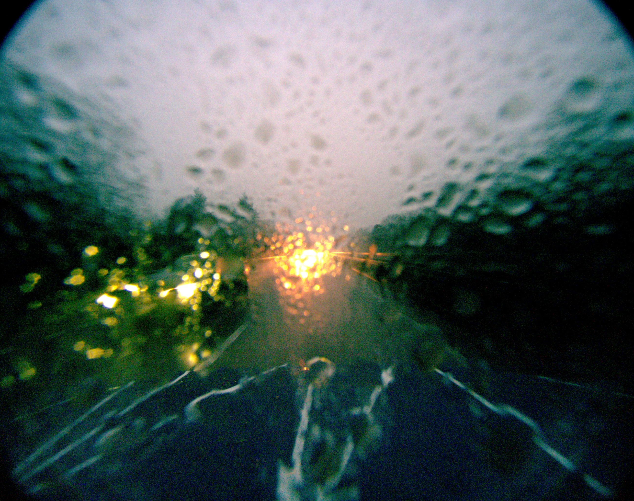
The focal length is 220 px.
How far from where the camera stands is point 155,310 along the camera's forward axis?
16.4 feet

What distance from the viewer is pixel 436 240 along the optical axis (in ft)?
213

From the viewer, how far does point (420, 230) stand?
62937mm

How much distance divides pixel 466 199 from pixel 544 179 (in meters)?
15.7

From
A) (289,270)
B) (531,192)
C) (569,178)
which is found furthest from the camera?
(531,192)

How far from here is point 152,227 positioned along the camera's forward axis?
46.2 meters

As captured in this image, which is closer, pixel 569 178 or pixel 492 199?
pixel 569 178

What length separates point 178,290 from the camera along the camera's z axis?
5.16 metres

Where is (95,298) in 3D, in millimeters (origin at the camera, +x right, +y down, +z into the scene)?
(-9344, 1918, 9348)

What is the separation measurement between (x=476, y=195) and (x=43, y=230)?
7159 centimetres

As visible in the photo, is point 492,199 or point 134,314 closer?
point 134,314

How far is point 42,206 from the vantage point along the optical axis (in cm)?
2511

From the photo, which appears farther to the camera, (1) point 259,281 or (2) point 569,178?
(2) point 569,178

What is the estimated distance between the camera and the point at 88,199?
28726 mm

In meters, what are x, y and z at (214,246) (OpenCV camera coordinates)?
(-13.56, -0.87, 29.14)

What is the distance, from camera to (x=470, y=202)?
46.1 meters

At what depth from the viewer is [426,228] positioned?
199 feet

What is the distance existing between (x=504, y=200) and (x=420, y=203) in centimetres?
1897

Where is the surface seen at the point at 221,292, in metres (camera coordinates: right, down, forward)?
(-2.73, 1.10, 6.26)

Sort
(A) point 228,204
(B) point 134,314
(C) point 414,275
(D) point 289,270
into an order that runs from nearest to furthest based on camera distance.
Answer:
1. (B) point 134,314
2. (C) point 414,275
3. (D) point 289,270
4. (A) point 228,204

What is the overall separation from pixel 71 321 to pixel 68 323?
210 mm

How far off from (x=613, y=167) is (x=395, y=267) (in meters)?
34.0

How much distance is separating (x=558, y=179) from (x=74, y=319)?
44.6 meters
